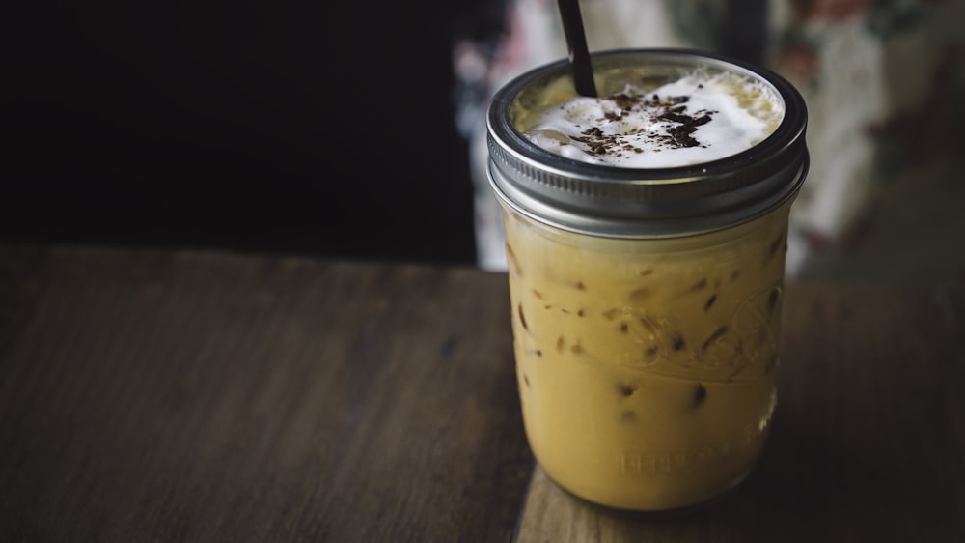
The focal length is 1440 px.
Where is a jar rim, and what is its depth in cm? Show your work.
Pixel: (646, 187)
Edges: (489, 164), (808, 158)
Span in the image = √((808 − 489)² + (164 − 158)²) = 319 px
Physical span ≈ 8.9 cm
Distance = focal length × physical span ÷ span in the image = 1440 × 8.9 ÷ 319 = 40.2 cm
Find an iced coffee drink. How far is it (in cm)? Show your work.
Pixel: (647, 267)
Edges: (647, 510), (650, 50)
Span in the image = √((650 − 647)² + (510 − 50)²) = 460 px
Physical span ≈ 13.8 cm
Distance = focal length × physical span ÷ span in the image = 1440 × 13.8 ÷ 460 = 43.2 cm
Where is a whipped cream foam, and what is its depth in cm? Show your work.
Pixel: (661, 123)
Edges: (524, 134), (783, 111)
Span in the image = √((783 − 524)² + (134 − 111)²) = 260 px
Physical span ≈ 7.8 cm
Distance = focal length × physical span ÷ span in the image = 1440 × 7.8 ÷ 260 = 43.2 cm
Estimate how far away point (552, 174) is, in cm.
40.2
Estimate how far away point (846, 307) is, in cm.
56.3
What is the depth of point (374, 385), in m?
0.537
